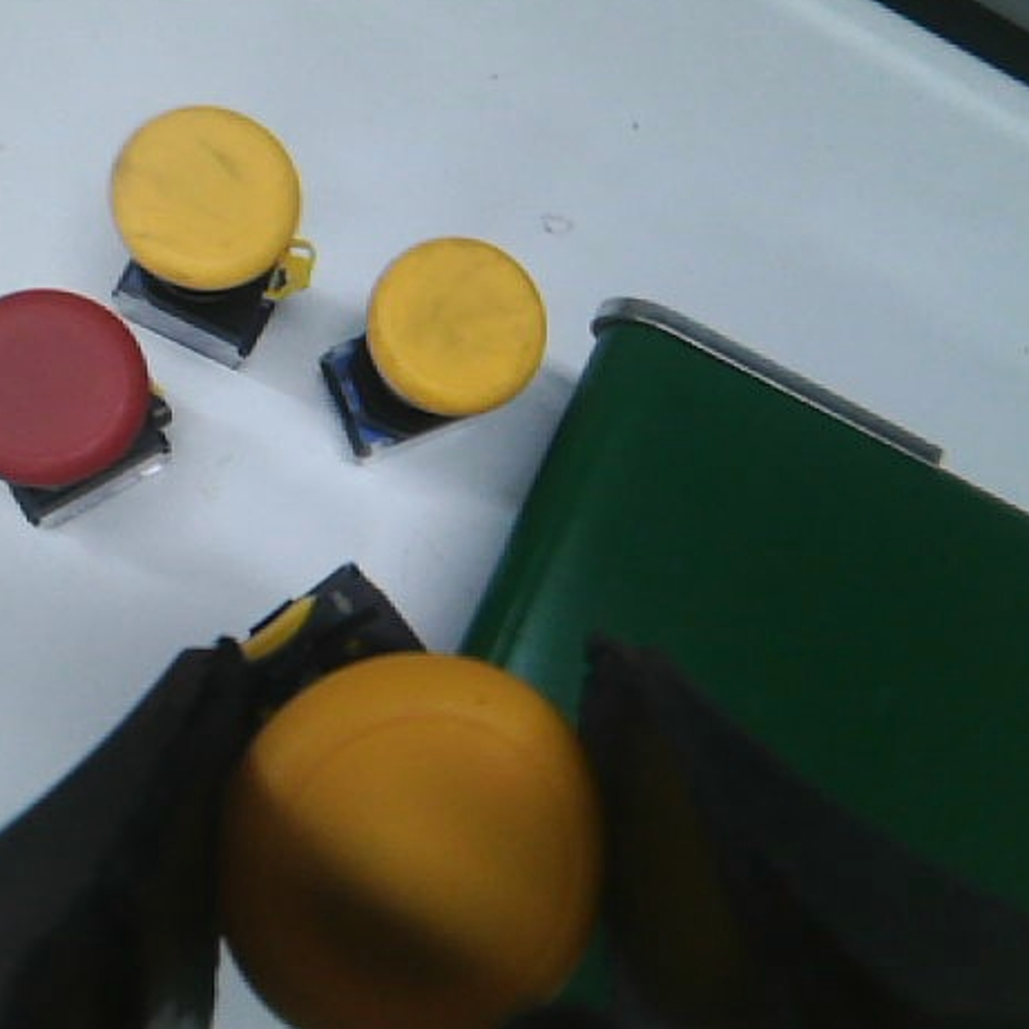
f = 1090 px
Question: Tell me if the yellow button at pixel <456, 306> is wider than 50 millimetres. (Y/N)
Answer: N

